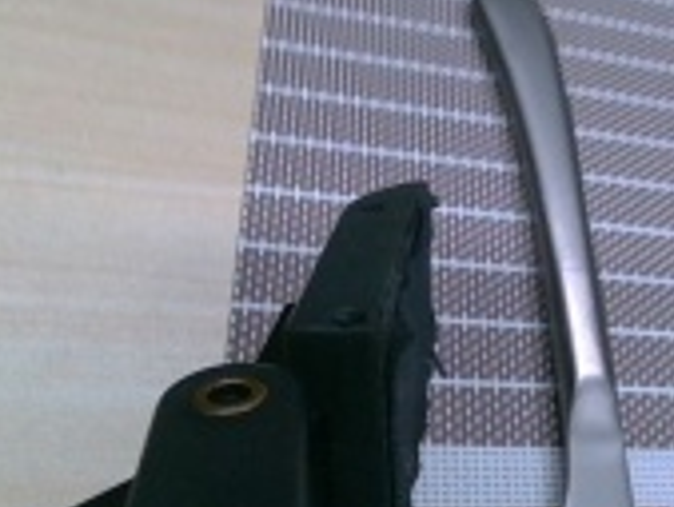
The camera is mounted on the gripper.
The camera is separated from the knife at (564, 317) by 0.168 m.
From where the picture was taken, the spot at (269, 281) is about 0.166 m away.
Of the spot at (520, 61) and the spot at (253, 425), nearest the camera position is the spot at (253, 425).
For the spot at (408, 13) versus the spot at (636, 309), closer to the camera is the spot at (636, 309).
The z-distance from the camera to the spot at (129, 21) is 0.191 m.
The direct distance between the knife at (564, 317) and the spot at (269, 281) works out to 0.058 m.
In this image, the depth of the spot at (261, 277) is roughly 0.167 m.
